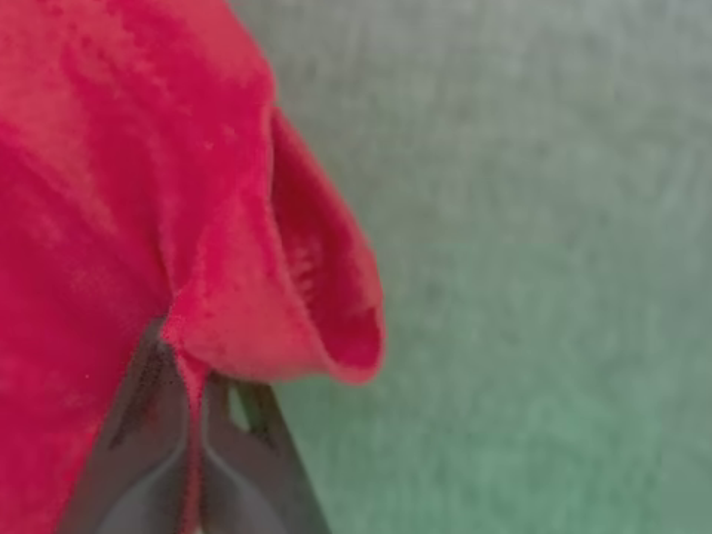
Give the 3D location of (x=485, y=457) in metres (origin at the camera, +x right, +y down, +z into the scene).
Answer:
(0.017, 0.026, 0.107)

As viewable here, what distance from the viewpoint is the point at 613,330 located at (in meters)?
0.106

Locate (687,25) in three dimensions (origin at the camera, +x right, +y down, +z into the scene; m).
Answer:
(0.041, -0.031, 0.104)

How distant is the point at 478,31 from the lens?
0.338 ft

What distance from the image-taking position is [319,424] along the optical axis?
106 millimetres

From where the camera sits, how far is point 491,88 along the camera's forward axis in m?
0.103

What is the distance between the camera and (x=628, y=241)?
10.6cm

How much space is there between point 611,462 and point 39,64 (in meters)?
0.093

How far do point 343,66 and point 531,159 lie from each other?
2.8 cm

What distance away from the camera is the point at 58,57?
0.089 m

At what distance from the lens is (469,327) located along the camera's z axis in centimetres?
10.6

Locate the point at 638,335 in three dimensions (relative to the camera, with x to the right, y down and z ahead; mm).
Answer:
(36, 9, 107)

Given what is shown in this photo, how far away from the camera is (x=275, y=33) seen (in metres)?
0.101

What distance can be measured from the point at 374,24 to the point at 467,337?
0.146 feet

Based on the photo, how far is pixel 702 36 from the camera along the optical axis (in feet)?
0.343

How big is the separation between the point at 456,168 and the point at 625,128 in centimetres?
2.2

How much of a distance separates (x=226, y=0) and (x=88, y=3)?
0.066ft

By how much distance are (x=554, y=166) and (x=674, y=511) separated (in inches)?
1.93
